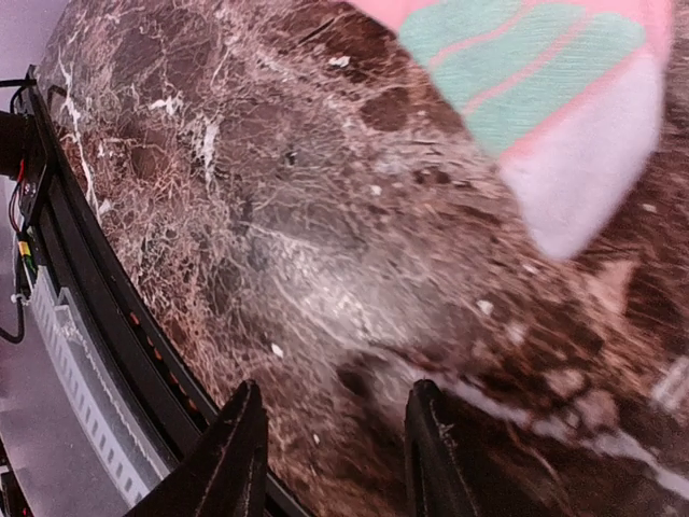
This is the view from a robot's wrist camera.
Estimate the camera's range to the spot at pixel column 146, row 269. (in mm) Roughly 164 mm.
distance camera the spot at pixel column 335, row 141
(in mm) Roughly 119 mm.
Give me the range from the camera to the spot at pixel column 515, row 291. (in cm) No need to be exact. Roughly 9 cm.
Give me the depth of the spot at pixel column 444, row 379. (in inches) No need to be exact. Roughly 4 in.
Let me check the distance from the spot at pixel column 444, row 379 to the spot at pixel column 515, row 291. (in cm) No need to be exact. Roughly 3 cm.
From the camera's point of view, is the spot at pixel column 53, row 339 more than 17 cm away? Yes.
